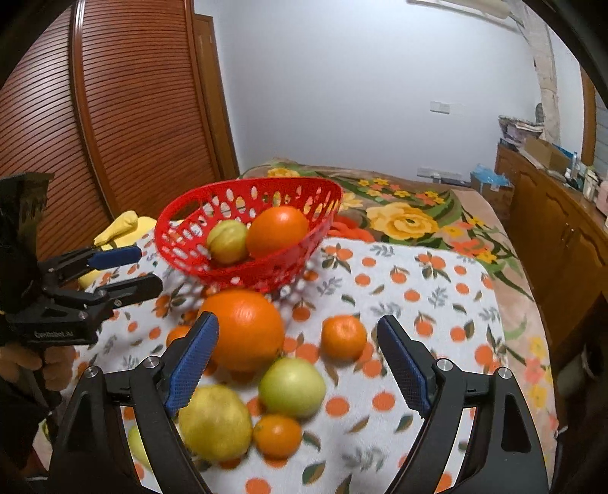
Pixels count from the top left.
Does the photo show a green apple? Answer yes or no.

Yes.

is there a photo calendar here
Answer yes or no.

No.

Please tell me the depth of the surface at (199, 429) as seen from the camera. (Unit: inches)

4.6 inches.

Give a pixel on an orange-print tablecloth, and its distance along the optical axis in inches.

(426, 288), 10.3 inches

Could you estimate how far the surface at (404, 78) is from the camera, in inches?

52.8 inches.

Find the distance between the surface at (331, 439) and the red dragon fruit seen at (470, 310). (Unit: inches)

I don't see the red dragon fruit anywhere in the frame.

